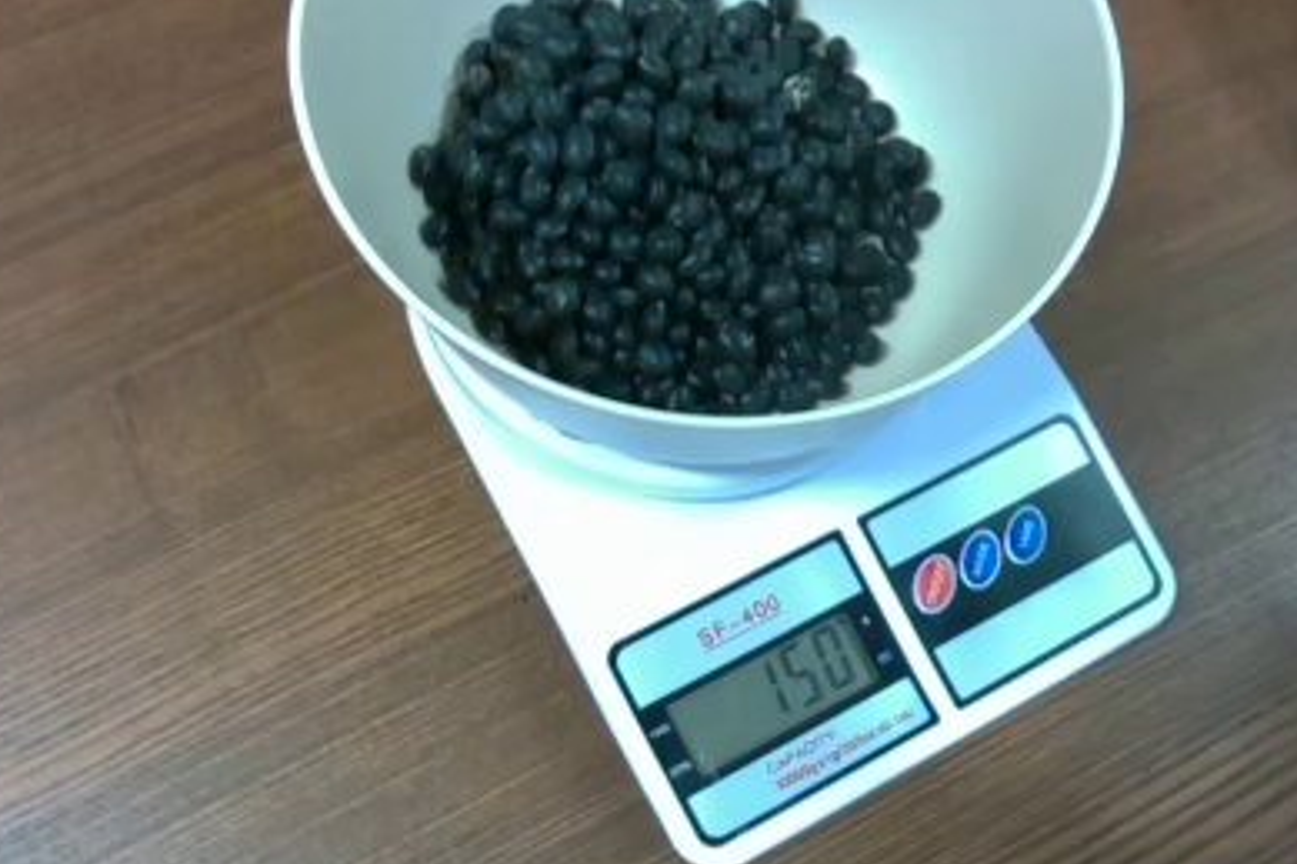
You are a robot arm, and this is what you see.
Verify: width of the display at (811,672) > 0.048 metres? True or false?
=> False.
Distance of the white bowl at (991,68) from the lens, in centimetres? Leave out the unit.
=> 26.3
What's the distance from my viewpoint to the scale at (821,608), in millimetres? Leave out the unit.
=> 276
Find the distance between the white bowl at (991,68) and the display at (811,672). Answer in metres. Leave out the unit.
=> 0.155
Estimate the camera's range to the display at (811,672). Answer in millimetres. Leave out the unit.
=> 273
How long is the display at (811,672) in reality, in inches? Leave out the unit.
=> 2.0
